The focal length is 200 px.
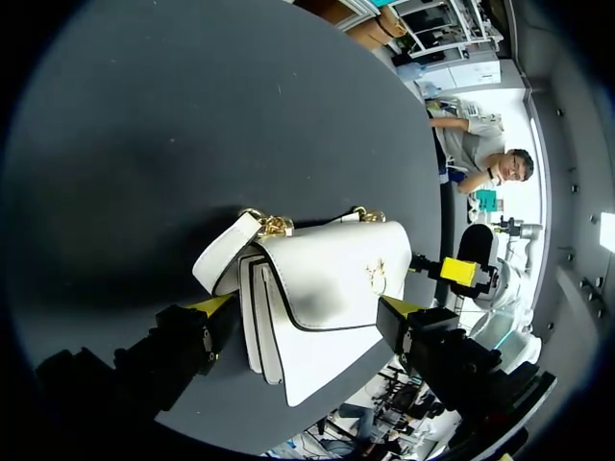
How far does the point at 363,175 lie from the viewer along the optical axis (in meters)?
0.258

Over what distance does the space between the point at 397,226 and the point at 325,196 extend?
9.4 cm

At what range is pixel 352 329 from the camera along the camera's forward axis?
15.9 cm

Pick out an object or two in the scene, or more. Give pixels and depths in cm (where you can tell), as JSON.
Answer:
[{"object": "white strap", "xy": [226, 255], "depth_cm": 10.6}, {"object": "gold chain", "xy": [274, 224]}]

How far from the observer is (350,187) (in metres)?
0.240

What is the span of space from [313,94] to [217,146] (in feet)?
0.434

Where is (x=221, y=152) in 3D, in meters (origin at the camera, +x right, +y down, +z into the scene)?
(-0.066, -0.059, 0.139)

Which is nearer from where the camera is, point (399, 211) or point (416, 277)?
point (399, 211)

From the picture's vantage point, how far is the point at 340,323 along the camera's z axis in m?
0.126

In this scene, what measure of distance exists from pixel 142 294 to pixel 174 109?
0.137m

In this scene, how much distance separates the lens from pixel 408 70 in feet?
7.311

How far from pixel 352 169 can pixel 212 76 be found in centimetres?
18.9

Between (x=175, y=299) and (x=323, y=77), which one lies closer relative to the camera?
(x=175, y=299)

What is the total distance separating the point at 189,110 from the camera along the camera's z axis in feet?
0.385

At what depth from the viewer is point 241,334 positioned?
0.156 m

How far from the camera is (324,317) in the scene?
0.119 m

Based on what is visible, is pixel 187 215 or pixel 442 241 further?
pixel 442 241

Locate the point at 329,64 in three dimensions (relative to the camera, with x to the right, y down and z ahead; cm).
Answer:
(3.0, -22.5, 21.1)
